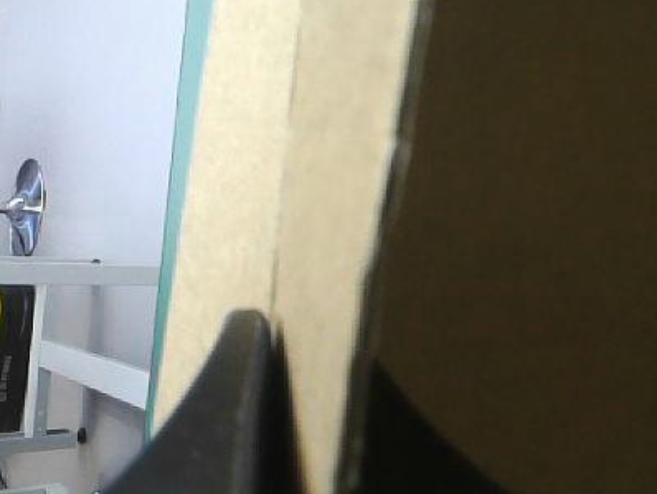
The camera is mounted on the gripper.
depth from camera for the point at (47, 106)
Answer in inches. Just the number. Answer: 119.2
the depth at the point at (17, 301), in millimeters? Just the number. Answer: 2493
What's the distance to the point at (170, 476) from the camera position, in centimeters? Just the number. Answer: 7.7
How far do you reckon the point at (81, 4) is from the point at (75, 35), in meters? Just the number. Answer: 0.116
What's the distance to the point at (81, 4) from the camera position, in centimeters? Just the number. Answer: 284.3
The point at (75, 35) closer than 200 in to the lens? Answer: yep
